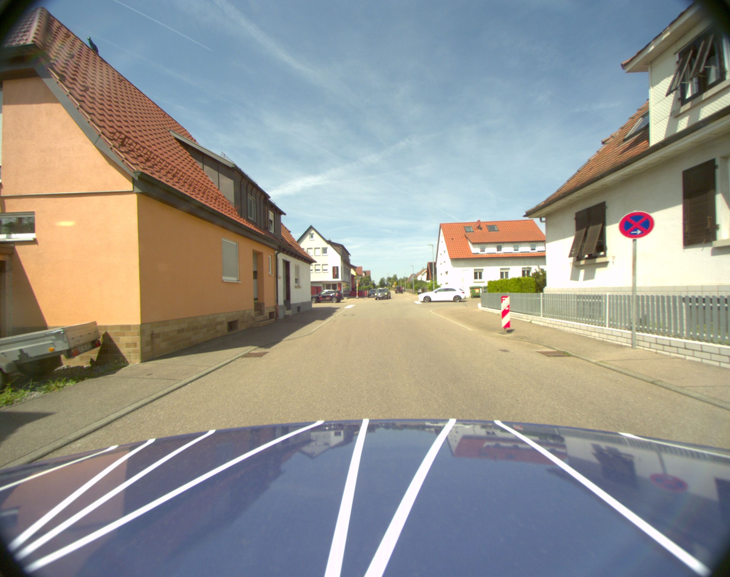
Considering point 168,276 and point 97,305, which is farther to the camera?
point 168,276

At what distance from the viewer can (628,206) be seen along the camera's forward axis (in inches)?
273

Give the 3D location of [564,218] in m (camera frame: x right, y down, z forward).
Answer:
(7.18, -2.64, 9.28)

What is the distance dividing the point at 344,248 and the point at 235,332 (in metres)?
39.5

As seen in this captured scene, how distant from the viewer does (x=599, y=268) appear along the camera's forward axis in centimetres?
786

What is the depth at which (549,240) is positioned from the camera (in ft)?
33.1

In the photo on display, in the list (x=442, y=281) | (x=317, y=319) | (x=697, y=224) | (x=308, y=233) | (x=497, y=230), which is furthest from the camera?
(x=308, y=233)

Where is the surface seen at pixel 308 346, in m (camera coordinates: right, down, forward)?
(-1.73, 1.64, 7.68)

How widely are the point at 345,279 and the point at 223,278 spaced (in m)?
38.6

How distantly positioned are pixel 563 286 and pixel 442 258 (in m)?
25.9

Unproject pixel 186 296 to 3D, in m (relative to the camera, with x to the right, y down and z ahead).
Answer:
(-4.77, 0.13, 6.79)

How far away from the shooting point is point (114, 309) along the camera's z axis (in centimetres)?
533

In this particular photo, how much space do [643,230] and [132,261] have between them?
10.8 m

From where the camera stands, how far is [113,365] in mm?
5293

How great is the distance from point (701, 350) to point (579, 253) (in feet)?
14.1

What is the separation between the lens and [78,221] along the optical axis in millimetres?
5341

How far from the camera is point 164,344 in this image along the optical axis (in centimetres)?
599

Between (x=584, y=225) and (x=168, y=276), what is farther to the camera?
(x=584, y=225)

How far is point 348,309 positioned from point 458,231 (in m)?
19.5

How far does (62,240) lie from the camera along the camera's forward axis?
5359 mm

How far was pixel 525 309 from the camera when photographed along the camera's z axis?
10.2 metres

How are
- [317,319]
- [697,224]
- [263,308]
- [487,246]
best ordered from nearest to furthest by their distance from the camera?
[697,224]
[263,308]
[317,319]
[487,246]

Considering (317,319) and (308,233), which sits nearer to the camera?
(317,319)
